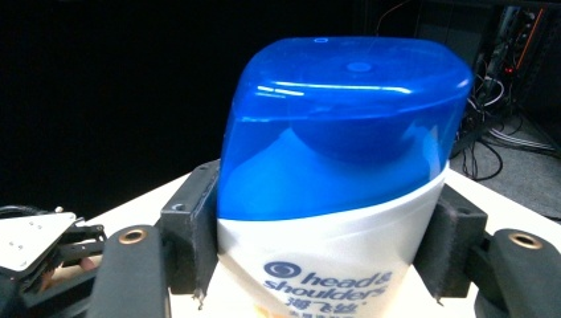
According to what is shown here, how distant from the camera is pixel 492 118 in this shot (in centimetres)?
129.4

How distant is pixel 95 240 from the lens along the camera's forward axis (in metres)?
0.330

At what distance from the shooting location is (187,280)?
7.3cm

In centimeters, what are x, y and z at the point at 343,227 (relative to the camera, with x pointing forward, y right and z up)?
(6.3, 1.4, -1.5)

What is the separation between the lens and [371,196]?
0.061 meters

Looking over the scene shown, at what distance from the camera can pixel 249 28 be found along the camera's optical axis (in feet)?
2.695

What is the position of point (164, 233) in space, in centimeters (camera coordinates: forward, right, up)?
(7.0, -2.8, -1.8)

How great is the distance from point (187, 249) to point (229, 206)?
0.050 ft

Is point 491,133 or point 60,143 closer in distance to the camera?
point 60,143

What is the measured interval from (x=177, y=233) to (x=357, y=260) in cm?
4.4

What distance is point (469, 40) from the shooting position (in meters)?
0.921

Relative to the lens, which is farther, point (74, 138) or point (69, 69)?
point (74, 138)

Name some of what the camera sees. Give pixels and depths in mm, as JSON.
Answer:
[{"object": "bottle", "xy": [338, 151], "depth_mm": 56}]

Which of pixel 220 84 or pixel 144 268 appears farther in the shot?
pixel 220 84

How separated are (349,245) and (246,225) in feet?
0.080

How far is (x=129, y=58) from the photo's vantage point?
67.6 cm

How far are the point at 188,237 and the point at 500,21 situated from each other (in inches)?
58.86

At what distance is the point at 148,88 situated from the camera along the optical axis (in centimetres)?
73.0
